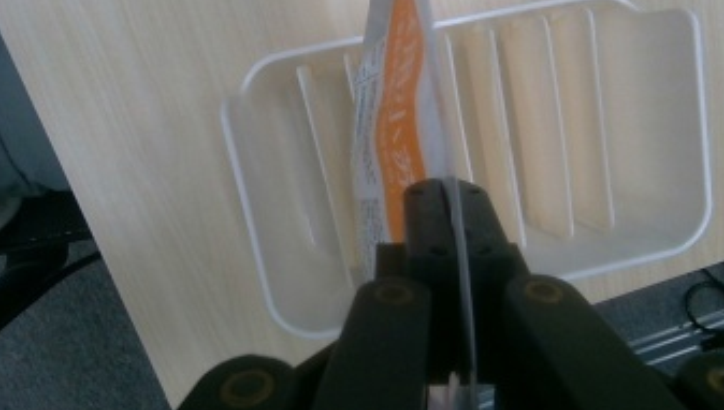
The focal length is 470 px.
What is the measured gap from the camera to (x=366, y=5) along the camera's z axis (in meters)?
0.29

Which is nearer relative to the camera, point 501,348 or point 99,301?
point 501,348

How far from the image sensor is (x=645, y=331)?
1068 mm

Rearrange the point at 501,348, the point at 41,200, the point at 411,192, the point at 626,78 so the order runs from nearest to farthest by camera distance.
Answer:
the point at 501,348
the point at 411,192
the point at 626,78
the point at 41,200

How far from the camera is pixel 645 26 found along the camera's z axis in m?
0.23

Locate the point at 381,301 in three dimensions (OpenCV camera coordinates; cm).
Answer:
(0.3, 1.5, 7.2)

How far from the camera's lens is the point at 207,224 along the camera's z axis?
32.0cm

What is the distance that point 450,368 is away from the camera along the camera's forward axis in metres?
0.08

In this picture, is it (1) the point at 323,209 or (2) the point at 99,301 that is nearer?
(1) the point at 323,209

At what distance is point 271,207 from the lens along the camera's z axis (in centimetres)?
31.4

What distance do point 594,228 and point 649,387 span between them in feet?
0.82

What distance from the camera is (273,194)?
313 mm

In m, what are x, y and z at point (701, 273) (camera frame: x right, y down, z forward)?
(0.794, 0.162, 1.037)

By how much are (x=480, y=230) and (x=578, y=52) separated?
225 mm

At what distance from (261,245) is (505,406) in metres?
0.18

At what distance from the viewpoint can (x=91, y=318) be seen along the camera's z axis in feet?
3.21

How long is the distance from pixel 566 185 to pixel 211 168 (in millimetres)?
227

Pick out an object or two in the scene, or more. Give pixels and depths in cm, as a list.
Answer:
- tray [630, 142]: 27.3 cm
